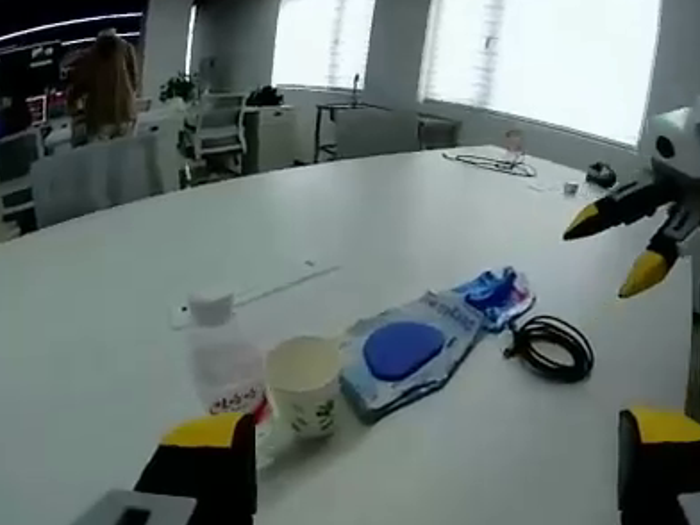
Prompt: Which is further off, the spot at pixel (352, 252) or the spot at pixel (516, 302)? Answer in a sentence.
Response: Between the spot at pixel (352, 252) and the spot at pixel (516, 302), the one lying at greater depth is the spot at pixel (352, 252).

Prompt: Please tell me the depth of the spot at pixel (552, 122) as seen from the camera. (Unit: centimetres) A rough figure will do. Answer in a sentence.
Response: Seen from the camera, the spot at pixel (552, 122) lies at a depth of 210 cm.

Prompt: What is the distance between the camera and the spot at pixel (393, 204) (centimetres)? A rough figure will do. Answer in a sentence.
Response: Looking through the camera, the spot at pixel (393, 204) is about 94 cm away.

